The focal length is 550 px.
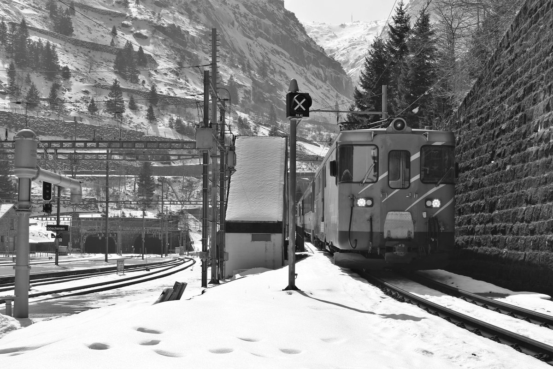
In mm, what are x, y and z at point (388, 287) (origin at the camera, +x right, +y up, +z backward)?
(2304, -2105, -11312)

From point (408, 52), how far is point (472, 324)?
132ft

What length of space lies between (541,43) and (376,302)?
20.1 feet

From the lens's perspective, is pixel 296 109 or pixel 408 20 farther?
pixel 408 20

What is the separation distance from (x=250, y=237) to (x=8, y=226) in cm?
5519

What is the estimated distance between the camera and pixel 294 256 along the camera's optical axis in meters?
10.3

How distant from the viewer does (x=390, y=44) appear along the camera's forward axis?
155ft

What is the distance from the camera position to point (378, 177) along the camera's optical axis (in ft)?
41.4

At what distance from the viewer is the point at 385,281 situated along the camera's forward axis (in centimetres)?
1268

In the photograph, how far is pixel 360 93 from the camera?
47.0 m

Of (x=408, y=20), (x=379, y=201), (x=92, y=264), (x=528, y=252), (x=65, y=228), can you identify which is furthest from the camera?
(x=408, y=20)

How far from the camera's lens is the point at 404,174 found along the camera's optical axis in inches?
500

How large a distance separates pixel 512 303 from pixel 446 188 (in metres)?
3.88

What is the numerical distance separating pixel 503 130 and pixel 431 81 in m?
28.4

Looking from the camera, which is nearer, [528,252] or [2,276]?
[528,252]

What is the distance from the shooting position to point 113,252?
7894 centimetres

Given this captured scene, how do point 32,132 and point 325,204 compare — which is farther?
point 325,204

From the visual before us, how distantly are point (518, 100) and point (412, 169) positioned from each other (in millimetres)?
2655

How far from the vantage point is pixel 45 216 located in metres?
71.3

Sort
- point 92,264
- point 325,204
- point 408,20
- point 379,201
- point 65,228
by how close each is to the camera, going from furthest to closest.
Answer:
1. point 408,20
2. point 92,264
3. point 65,228
4. point 325,204
5. point 379,201

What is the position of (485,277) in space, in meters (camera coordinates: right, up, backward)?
(4.83, -2.16, -12.76)

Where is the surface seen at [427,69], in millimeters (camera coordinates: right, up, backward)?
(10502, 7977, -38219)

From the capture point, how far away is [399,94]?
41875mm
